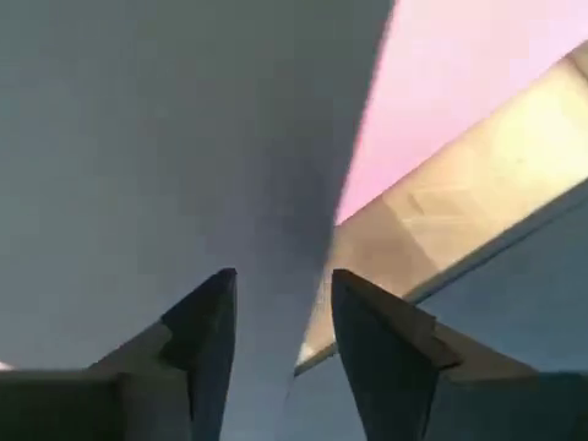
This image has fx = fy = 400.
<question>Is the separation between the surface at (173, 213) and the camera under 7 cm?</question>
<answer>No.</answer>
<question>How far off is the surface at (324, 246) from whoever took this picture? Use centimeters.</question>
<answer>11 cm.</answer>
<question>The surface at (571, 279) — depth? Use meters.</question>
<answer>0.10 m.</answer>
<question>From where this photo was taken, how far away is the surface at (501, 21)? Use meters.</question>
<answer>0.09 m.</answer>
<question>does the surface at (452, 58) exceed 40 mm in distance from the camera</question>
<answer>Yes.</answer>
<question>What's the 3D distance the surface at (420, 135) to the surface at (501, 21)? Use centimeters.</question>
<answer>3 cm.</answer>
